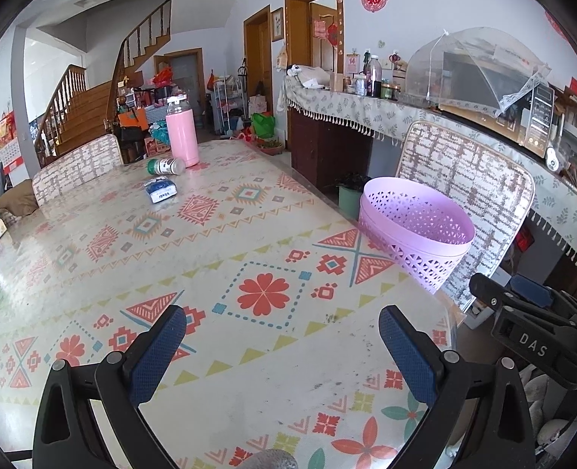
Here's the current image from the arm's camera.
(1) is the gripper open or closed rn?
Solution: It's open, with a wide gap between the two black fingers.
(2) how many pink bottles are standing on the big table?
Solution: Just one.
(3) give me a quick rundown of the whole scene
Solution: It's a home interior with a large table in front, covered in a patterned cloth with red flowers and triangles, and a few small items toward its far end. On the right, a light purple perforated basket sits beside the table, near a counter with a fringed cloth and a clear dome-shaped cover. A wooden staircase and doorways are in the back, and black gripper fingers show at the bottom.
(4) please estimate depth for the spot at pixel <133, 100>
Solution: 82.9 inches
